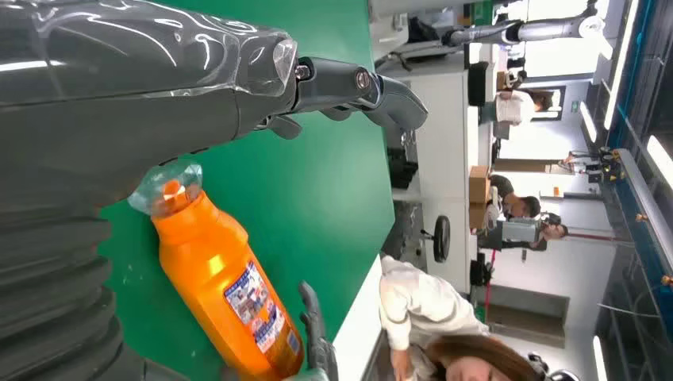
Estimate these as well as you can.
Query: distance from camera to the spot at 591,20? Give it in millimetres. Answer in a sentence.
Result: The distance from the camera to the spot at 591,20 is 1176 millimetres.
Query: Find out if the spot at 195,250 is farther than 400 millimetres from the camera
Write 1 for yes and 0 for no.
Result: 0
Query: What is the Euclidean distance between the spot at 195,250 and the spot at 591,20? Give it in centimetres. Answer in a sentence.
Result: The 3D distance between the spot at 195,250 and the spot at 591,20 comes to 148.6 centimetres.
